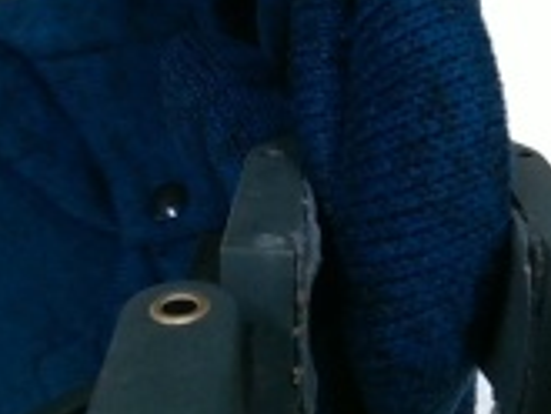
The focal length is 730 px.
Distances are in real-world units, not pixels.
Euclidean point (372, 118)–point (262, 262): 2cm
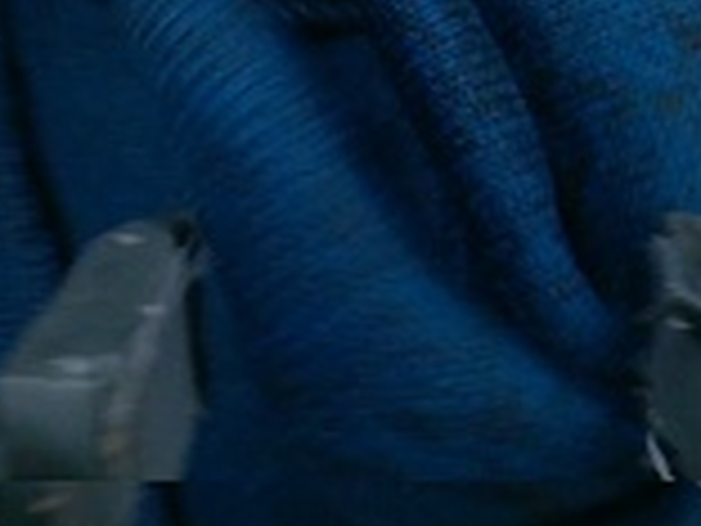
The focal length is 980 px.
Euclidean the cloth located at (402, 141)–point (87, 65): 7cm
